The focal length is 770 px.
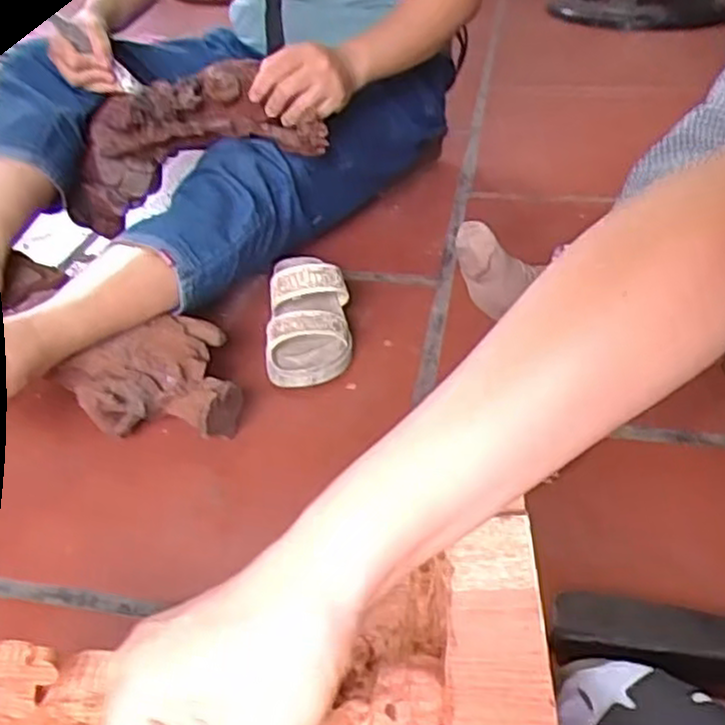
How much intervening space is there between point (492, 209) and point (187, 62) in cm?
48.6

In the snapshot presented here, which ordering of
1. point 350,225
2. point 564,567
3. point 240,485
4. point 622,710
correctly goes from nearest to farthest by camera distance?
point 622,710 < point 564,567 < point 240,485 < point 350,225

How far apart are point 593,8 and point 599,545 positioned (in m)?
1.74

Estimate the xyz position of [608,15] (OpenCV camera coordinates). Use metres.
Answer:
(0.611, -0.862, 1.909)

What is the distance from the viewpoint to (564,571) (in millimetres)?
606

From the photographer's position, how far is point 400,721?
290 mm

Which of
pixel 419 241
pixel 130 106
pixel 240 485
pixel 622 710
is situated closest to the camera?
pixel 622 710

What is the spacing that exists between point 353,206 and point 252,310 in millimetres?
237

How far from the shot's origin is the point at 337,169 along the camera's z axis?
98.7 centimetres

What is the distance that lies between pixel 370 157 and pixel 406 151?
0.312 feet

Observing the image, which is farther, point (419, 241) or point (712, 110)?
point (419, 241)

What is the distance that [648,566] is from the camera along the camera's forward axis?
0.62 metres

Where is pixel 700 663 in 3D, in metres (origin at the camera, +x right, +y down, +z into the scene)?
(0.232, 0.207, 0.528)

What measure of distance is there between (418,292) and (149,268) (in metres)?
0.36

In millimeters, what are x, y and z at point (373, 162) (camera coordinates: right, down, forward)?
(14, -269, 1033)

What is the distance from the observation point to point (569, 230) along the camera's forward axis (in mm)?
1087

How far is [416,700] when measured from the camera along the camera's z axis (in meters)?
0.30

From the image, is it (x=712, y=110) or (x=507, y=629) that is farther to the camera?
(x=712, y=110)

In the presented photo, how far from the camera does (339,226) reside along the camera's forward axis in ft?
3.44

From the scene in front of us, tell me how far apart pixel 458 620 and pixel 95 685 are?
0.798 ft

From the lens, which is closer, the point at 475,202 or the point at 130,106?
the point at 130,106

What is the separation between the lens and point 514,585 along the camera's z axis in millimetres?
331

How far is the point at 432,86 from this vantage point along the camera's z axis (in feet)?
3.40
